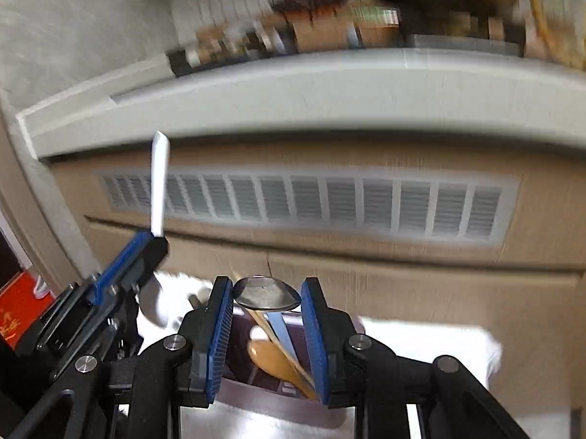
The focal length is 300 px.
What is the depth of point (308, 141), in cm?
28.1
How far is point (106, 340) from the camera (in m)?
0.122
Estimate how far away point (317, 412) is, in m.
0.231
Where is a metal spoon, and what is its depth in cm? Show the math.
Location: (253, 293)
Opposite edges: (265, 311), (268, 276)
Span in pixels = sqrt((268 - 265)^2 + (311 - 276)^2) = 35 px
Real span ≈ 1.7 cm
Distance from the camera = focal length * real span / span in pixels = 300 * 1.7 / 35 = 14.6 cm
